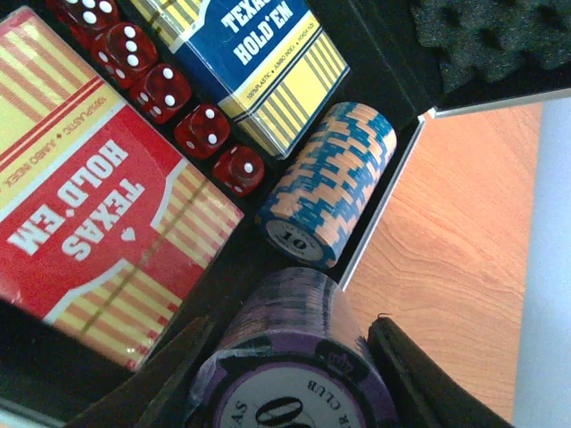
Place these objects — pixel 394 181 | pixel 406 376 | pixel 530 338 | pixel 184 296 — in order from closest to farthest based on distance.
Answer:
pixel 406 376, pixel 184 296, pixel 394 181, pixel 530 338

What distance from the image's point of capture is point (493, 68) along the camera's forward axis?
171 mm

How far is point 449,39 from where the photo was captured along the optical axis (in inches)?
6.90

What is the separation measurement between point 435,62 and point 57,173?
18.7 centimetres

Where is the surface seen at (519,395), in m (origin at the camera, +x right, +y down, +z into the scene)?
(0.261, 0.204, 0.387)

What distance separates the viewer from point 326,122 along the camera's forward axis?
0.163 metres

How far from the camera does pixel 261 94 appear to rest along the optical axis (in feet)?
0.468

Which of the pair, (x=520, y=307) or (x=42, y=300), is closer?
(x=42, y=300)

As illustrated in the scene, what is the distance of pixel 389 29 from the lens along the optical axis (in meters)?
0.172

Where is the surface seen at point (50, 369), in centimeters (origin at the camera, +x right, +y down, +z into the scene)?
(-6.5, 4.3, 9.6)

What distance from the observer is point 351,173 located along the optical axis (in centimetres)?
14.8

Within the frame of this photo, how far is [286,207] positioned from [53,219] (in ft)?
0.252

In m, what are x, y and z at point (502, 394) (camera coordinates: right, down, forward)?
(0.207, 0.173, 0.329)

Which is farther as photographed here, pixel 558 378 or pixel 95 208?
pixel 558 378

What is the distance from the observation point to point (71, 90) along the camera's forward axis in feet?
0.334

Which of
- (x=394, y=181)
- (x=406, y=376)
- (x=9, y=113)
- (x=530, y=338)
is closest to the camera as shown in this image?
(x=406, y=376)

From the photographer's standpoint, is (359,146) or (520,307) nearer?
(359,146)

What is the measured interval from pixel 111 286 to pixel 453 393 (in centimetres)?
9.5

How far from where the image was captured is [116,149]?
108 millimetres

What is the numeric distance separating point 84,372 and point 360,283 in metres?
0.155

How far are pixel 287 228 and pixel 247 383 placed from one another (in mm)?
80

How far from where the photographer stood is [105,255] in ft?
0.344
